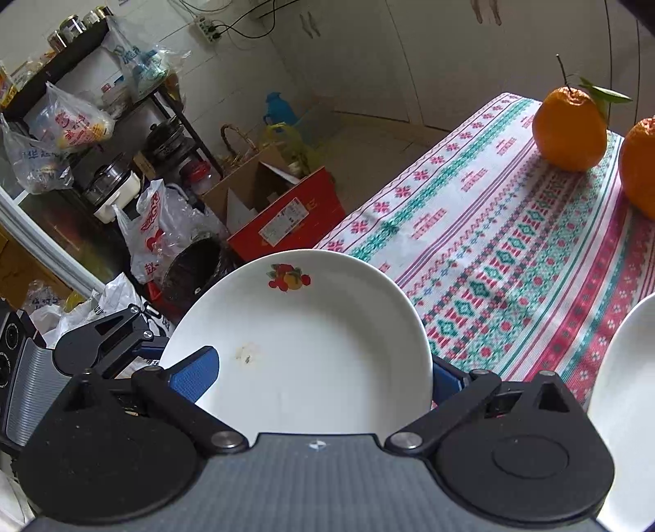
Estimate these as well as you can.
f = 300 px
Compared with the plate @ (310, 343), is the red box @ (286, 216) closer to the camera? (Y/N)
N
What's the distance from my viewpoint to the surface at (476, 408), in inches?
Depth: 2.7 inches.
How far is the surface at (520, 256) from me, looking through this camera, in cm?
The depth is 18.8 centimeters.
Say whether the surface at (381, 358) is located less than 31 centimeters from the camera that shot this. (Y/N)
Y
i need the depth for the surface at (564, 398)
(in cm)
Maybe 6.2 centimeters.
